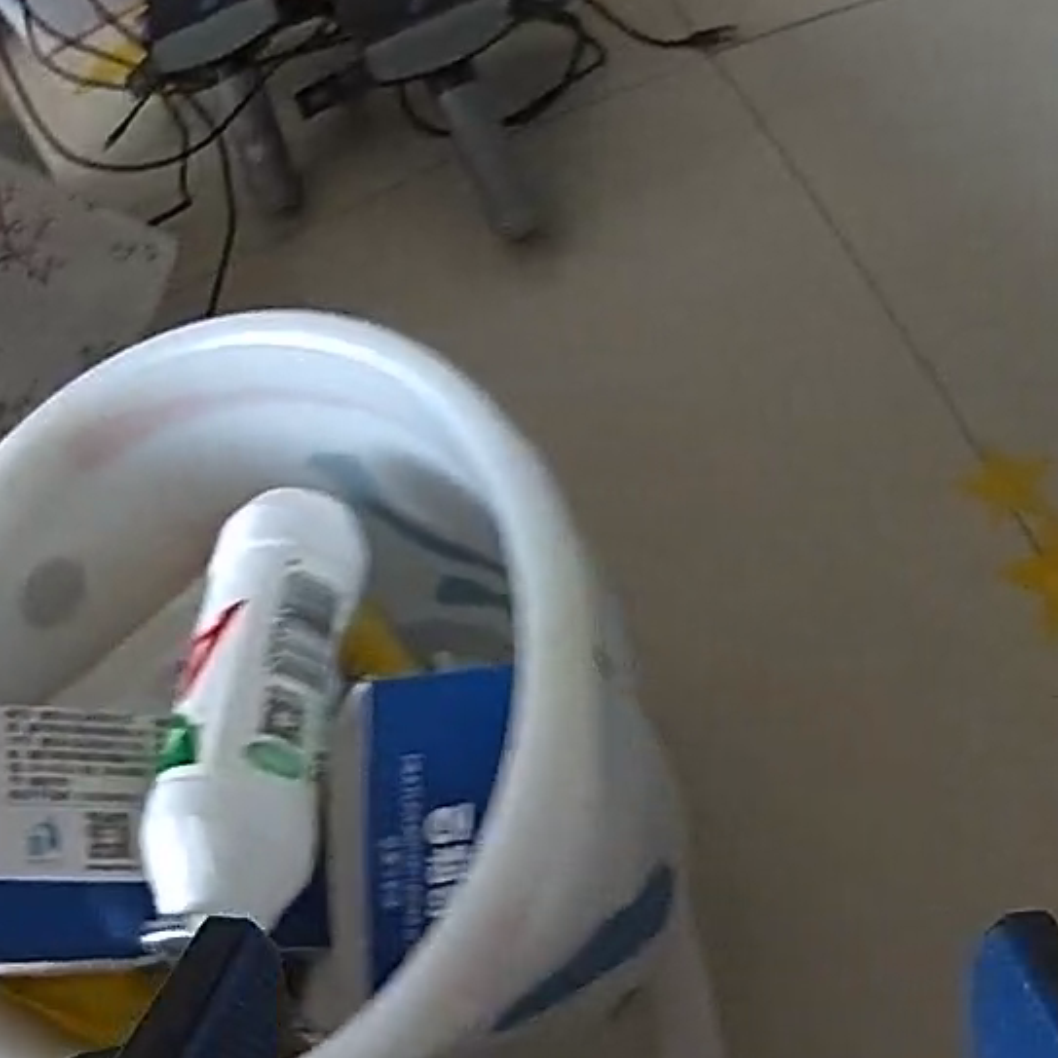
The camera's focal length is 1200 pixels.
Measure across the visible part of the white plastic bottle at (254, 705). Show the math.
True span ≈ 3.5 cm
Endpoints: (177, 692), (329, 719)
Apparent span = √((329 - 177)² + (719 - 692)²) = 154 px
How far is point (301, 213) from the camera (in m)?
0.708
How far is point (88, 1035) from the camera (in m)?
0.251
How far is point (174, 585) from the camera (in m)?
0.336
